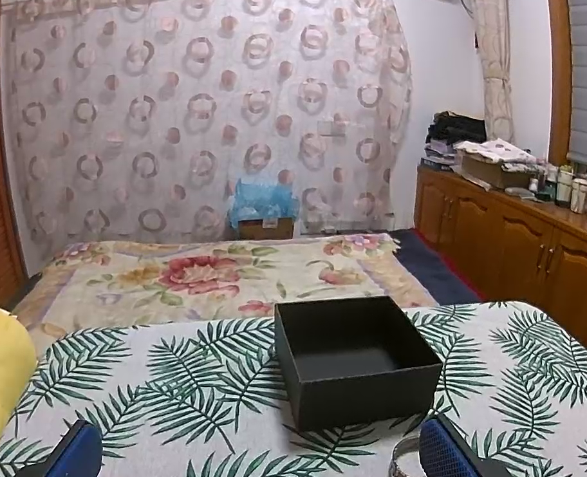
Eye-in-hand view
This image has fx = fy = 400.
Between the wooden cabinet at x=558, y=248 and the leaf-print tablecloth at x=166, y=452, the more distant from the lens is the wooden cabinet.
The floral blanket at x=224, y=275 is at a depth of 128 cm.
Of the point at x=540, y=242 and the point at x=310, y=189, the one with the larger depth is the point at x=310, y=189.
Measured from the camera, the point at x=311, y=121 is 220 cm away.
